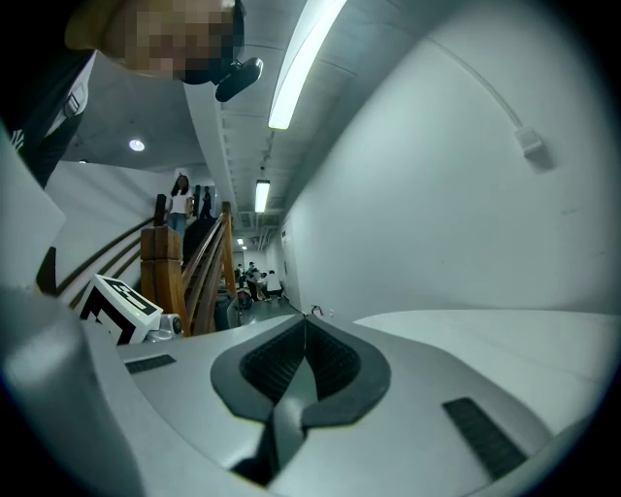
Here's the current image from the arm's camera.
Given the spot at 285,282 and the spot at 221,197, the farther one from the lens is the spot at 285,282.
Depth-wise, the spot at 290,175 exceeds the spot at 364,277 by 1.33m.
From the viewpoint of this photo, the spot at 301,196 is 2.27m away.
